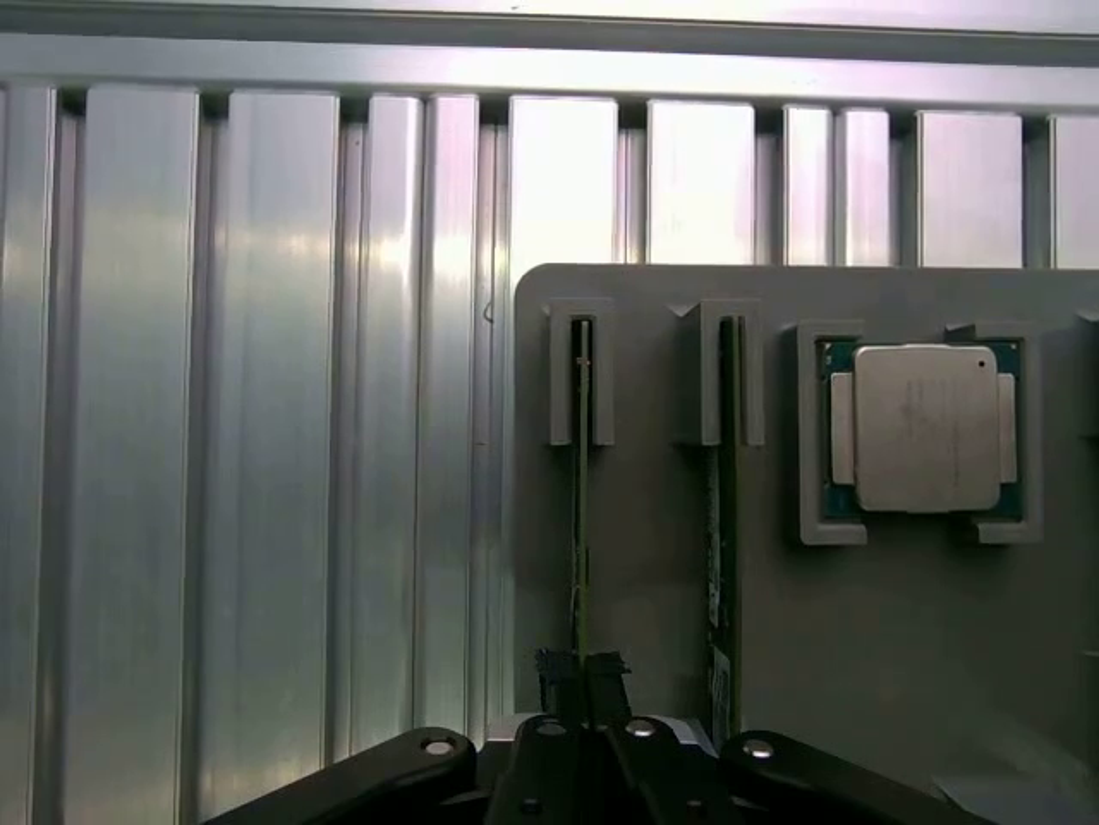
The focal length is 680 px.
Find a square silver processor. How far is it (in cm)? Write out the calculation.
Location: (924, 421)
Endpoints: (834, 430), (1014, 426)
Span in the image = sqrt((1014 - 834)^2 + (430 - 426)^2) = 180 px
True span ≈ 4.8 cm
Distance from the camera = focal length * true span / span in the image = 680 * 4.8 / 180 = 18.1 cm
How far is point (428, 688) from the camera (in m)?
0.188
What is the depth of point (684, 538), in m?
0.182
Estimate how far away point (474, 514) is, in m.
0.191
